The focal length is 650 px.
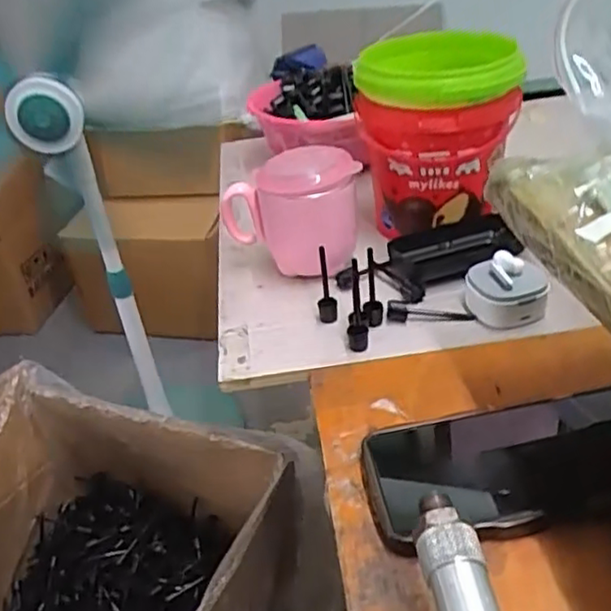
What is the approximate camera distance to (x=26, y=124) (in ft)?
3.183

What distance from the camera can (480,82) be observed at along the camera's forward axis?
0.473 meters

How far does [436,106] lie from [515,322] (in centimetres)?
17.1

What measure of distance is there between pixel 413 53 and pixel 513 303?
243 millimetres

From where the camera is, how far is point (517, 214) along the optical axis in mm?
328

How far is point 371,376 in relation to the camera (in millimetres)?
438

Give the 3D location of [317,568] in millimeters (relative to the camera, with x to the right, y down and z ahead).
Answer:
(13, 289, 715)

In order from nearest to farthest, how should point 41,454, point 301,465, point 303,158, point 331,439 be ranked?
point 331,439 < point 303,158 < point 301,465 < point 41,454

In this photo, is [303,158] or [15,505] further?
[15,505]

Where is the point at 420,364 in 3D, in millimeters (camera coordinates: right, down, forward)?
(78, 40, 444)

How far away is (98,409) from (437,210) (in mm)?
550

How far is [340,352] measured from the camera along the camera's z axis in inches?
18.41

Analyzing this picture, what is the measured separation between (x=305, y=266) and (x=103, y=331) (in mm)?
1348

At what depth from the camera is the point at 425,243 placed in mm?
543

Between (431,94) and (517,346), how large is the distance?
0.195m

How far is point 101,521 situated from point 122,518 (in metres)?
0.034

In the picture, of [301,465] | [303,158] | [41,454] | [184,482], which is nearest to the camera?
[303,158]

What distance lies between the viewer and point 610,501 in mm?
327

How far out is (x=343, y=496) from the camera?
1.171 ft

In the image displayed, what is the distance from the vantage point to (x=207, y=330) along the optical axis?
66.10 inches

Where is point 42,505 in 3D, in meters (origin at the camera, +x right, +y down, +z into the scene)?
(-0.420, 0.320, 1.040)

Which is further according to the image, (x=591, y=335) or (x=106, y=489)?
(x=106, y=489)

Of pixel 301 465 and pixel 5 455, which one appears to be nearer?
pixel 301 465
